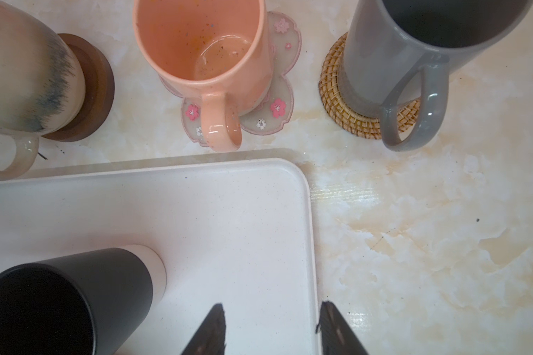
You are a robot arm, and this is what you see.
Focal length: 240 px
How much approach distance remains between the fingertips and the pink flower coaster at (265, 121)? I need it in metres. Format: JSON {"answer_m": 0.184}
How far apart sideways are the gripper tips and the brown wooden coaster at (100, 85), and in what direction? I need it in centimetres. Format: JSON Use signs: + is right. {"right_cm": -17.8}
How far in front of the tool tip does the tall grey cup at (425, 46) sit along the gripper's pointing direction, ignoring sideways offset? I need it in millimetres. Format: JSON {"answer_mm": 73}
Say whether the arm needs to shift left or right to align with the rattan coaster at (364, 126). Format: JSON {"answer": "right"}
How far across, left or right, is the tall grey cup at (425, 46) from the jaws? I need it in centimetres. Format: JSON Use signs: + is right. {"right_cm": 7.9}
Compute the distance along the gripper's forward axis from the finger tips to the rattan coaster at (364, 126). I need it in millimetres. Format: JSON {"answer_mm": 168}
